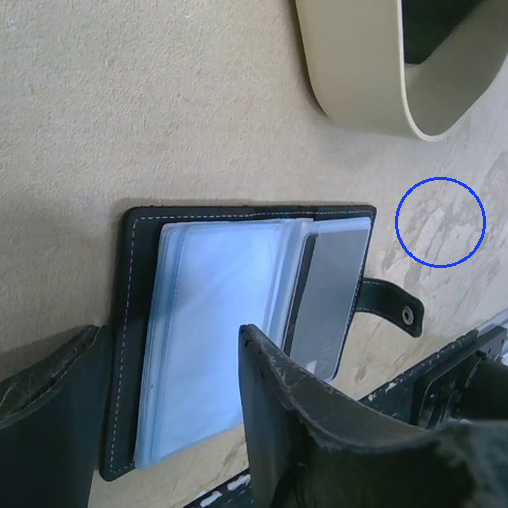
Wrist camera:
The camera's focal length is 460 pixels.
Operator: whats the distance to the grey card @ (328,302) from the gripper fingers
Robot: 10.4 centimeters
